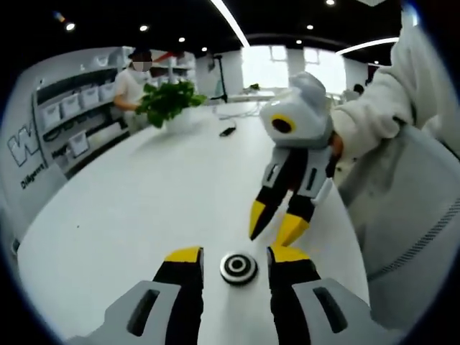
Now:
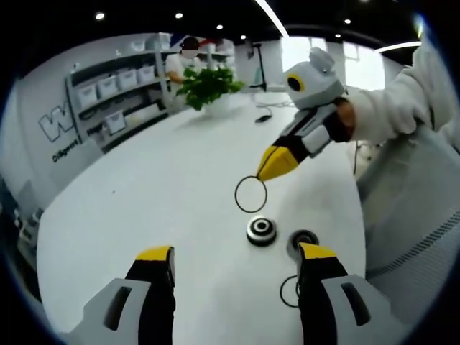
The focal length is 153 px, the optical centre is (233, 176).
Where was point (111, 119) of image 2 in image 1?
[75, 140]
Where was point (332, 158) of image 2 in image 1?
hidden
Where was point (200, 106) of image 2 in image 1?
[161, 123]
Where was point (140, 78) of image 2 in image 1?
[102, 95]
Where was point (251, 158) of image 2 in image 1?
[219, 178]
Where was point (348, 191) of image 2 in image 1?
[331, 201]
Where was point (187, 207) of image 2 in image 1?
[157, 244]
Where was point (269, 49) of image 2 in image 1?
[229, 60]
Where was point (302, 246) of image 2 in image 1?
on the gripper
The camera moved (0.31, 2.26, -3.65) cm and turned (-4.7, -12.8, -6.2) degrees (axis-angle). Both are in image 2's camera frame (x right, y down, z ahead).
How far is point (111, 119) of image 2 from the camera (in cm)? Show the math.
Same point in image 1: (75, 140)
Lens distortion: too large to triangulate
Depth ≈ 149.2 cm
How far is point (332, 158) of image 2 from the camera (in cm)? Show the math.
Same point in image 1: hidden, so can't triangulate
Depth ≈ 33.4 cm
